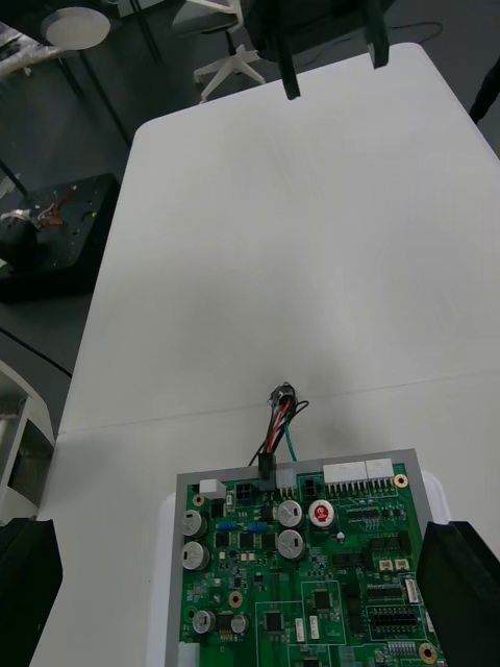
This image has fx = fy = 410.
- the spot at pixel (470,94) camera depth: 2.06 metres
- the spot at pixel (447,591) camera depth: 0.09 metres
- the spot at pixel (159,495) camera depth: 0.50 metres
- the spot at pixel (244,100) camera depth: 1.04 metres
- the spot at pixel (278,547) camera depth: 0.28 metres
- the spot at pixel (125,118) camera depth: 2.97 metres
